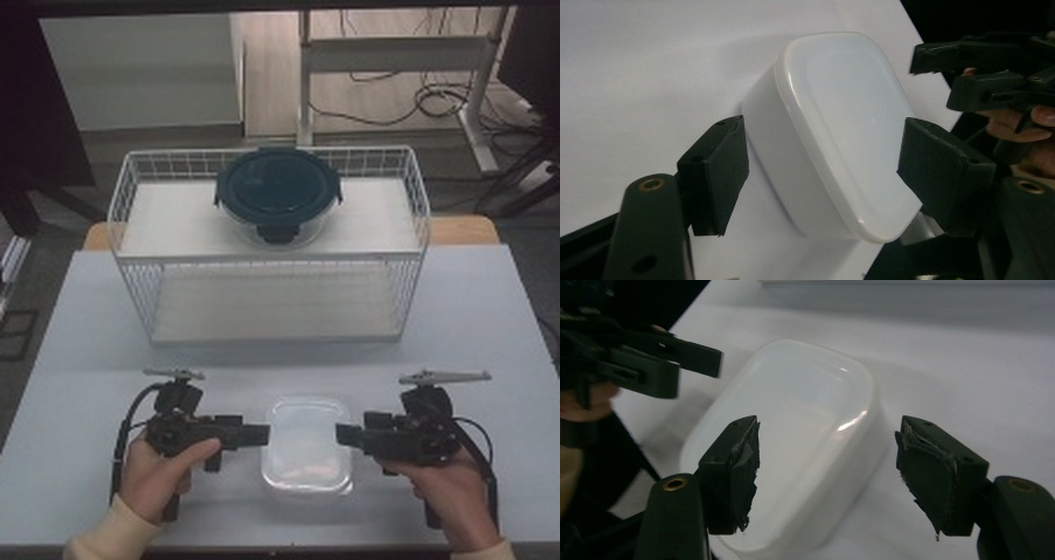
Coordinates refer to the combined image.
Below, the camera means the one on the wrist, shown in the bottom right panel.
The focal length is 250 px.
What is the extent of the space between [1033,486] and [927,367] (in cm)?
14.9

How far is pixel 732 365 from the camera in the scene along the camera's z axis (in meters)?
0.320

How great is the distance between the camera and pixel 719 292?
1.457 ft

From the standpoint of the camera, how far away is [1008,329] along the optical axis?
180 millimetres

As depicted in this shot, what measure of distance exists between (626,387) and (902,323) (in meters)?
0.220

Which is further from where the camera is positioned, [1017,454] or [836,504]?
[836,504]

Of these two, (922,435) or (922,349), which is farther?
(922,349)

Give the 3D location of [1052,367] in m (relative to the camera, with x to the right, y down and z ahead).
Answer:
(0.152, -0.032, 0.156)

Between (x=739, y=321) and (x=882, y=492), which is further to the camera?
(x=739, y=321)

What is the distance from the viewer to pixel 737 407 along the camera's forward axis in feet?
0.597

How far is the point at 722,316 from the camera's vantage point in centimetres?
39.6

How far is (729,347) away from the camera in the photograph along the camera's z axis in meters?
0.345

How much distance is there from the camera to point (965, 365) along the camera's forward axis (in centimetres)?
18.3

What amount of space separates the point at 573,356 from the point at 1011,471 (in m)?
0.264

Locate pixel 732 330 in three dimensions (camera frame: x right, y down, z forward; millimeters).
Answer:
(-105, -127, 361)

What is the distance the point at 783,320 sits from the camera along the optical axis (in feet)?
1.033

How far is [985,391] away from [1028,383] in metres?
0.023
